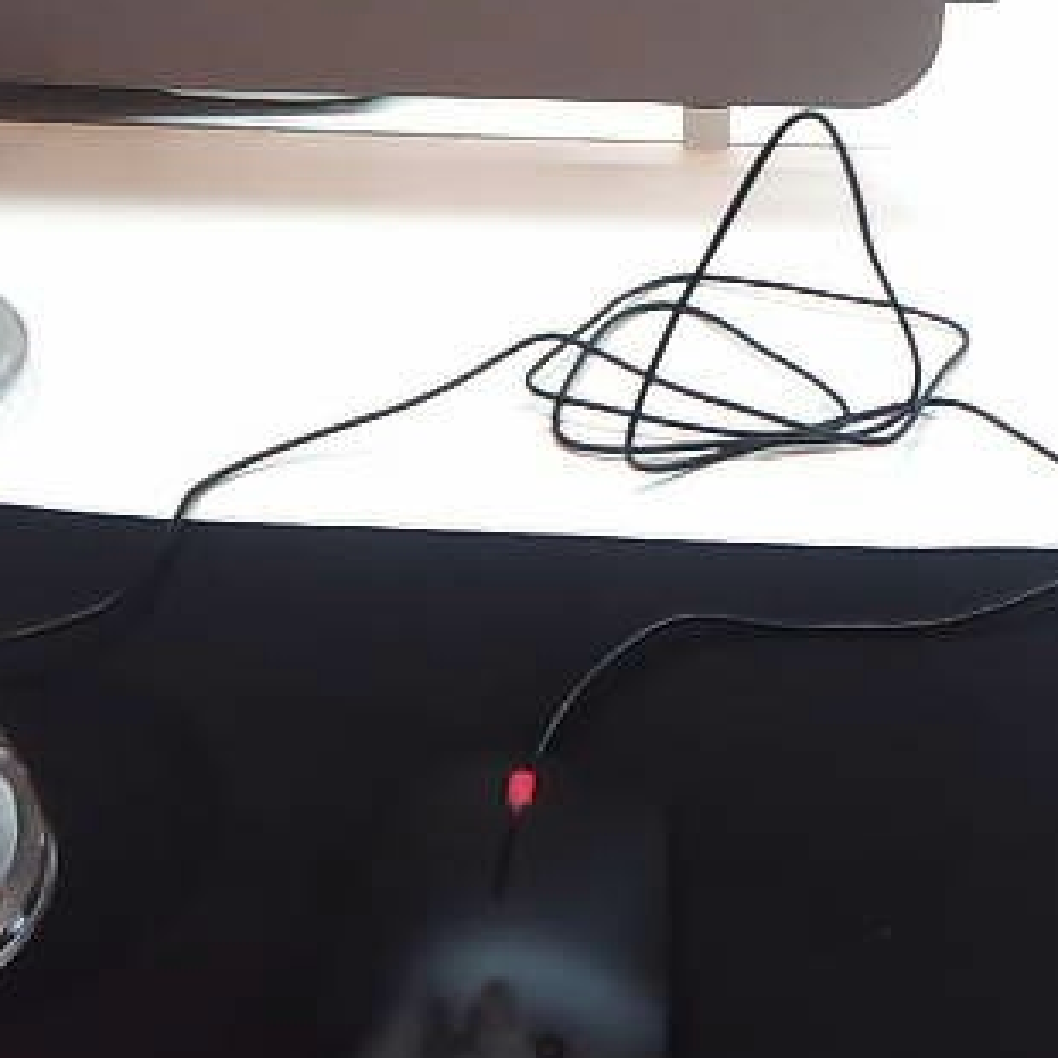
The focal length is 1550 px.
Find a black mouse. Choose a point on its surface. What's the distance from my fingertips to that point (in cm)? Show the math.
Where the fingertips would meet: at (464, 1049), depth ~ 9.6 cm
Black mouse: at (517, 875), depth ~ 27.3 cm
Ahead = object depth - fingertip depth = 27.3 - 9.6 = 17.7 cm
Right of the fingertips ~ -0.7 cm
Down from the fingertips ~ 3.8 cm
Straight-line distance = sqrt(ahead**2 + right**2 + down**2) = sqrt(17.7**2 + (-0.7)**2 + 3.8**2) = 18.1 cm
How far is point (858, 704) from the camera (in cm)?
35.7
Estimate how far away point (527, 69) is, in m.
0.695
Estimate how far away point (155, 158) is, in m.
0.705
